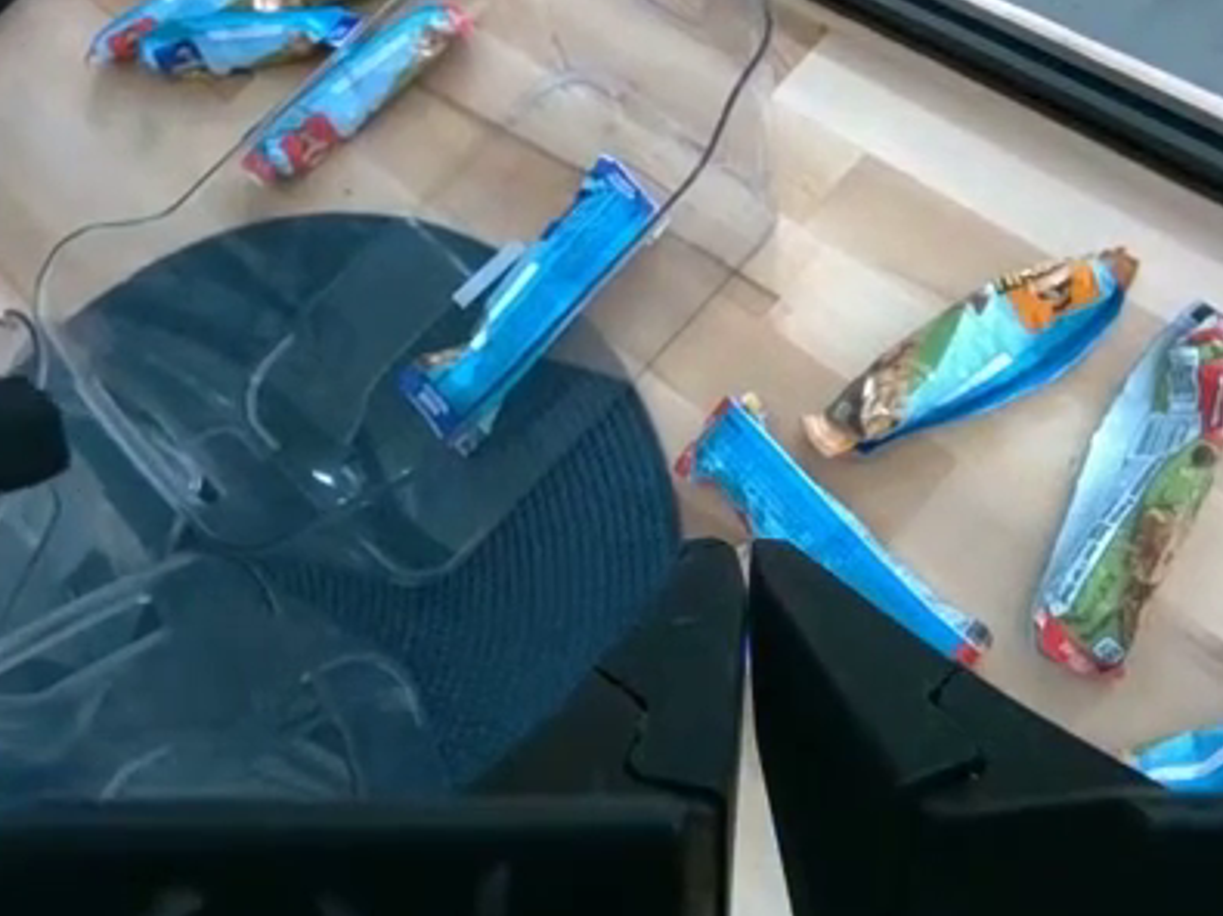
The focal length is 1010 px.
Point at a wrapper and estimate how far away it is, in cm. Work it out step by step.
Location: (1171, 422)
Edges: (1060, 661), (1218, 314)
Apparent span = sqrt((1218 - 1060)**2 + (661 - 314)**2) = 381 px
Real span ~ 12.9 cm
Depth = focal length * real span / apparent span = 1010 * 12.9 / 381 = 34.2 cm
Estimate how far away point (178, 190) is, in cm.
51.4
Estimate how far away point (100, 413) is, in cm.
34.1
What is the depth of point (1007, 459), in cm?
36.2
